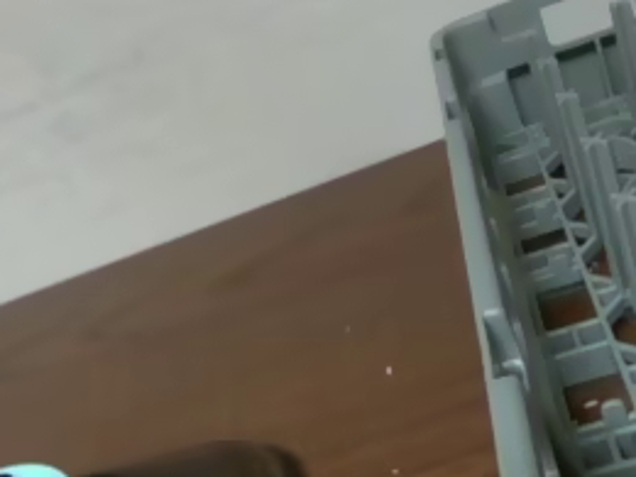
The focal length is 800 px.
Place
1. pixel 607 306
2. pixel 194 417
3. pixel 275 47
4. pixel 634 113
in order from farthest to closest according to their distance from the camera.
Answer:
pixel 275 47 > pixel 634 113 > pixel 194 417 > pixel 607 306

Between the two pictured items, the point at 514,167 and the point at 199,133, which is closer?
the point at 514,167

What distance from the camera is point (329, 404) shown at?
394mm

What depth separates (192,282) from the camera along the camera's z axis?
22.51 inches

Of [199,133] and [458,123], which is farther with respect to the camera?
[199,133]

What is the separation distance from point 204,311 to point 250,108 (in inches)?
6.37

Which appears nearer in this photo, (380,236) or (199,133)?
(380,236)

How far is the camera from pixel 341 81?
0.587m

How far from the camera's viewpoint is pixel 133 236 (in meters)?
0.651

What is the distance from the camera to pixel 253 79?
589mm

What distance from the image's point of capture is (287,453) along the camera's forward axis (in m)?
0.377

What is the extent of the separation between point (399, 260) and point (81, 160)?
10.88 inches

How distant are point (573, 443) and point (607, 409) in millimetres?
20

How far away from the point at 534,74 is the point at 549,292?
0.625ft

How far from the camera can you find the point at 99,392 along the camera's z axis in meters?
0.498

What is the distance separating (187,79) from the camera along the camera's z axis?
59.1 centimetres

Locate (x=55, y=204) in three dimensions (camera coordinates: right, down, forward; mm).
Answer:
(-202, -26, 640)

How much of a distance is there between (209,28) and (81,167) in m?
0.149

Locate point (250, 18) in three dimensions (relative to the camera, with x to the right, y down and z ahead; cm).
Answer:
(-4.6, -15.5, 56.8)

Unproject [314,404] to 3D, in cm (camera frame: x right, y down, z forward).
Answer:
(-0.1, 8.3, 39.9)

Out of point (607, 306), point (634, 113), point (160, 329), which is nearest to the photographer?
point (607, 306)

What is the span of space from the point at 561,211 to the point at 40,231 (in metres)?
0.418

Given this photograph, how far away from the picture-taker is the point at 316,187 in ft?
2.054
